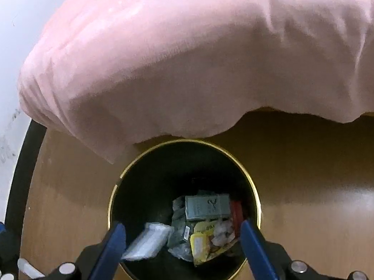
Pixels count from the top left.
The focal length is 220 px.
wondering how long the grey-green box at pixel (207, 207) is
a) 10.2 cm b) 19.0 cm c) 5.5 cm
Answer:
a)
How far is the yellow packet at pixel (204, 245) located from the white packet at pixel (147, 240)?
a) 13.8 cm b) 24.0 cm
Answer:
a)
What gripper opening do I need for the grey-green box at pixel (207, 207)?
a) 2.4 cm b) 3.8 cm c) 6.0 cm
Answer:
c)
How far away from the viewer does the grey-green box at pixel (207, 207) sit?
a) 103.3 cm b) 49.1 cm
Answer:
b)
